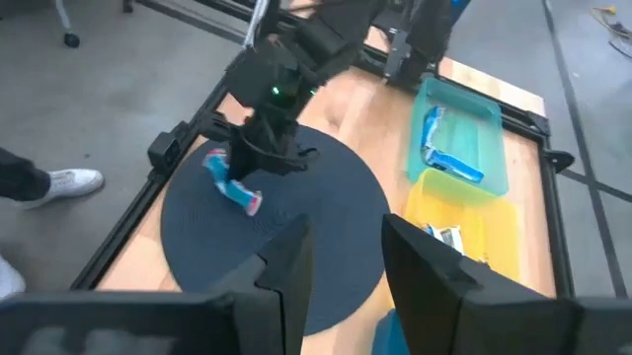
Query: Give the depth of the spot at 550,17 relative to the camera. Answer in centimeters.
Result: Looks like 331.9 centimeters.
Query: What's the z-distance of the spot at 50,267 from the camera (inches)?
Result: That's 45.0 inches.
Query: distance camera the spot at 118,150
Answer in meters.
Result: 1.423 meters from the camera.
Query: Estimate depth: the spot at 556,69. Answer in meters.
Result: Maybe 2.787 meters.
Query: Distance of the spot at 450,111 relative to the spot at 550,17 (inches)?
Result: 144.3 inches
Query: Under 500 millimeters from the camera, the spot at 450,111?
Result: No
